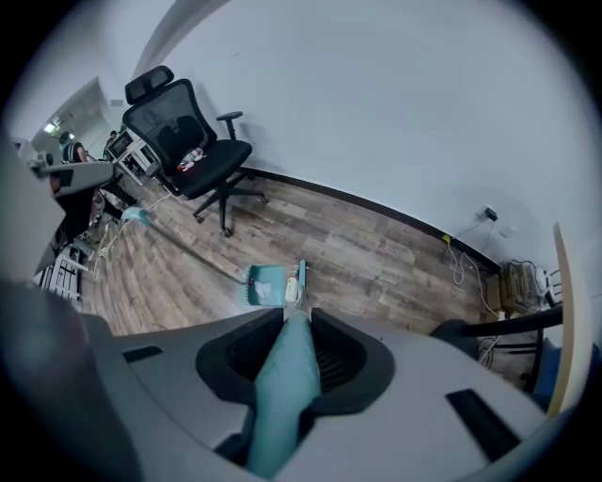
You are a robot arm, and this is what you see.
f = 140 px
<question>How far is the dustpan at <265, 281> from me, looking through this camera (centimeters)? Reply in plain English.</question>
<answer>It's about 80 centimeters away.</answer>
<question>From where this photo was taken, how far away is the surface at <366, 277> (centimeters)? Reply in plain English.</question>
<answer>About 74 centimeters.</answer>
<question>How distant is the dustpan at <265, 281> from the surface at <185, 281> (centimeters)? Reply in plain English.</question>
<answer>Looks like 68 centimeters.</answer>
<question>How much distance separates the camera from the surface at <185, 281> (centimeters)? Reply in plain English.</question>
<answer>I'd say 89 centimeters.</answer>
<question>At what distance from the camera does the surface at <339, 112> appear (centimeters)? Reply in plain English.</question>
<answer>55 centimeters from the camera.</answer>
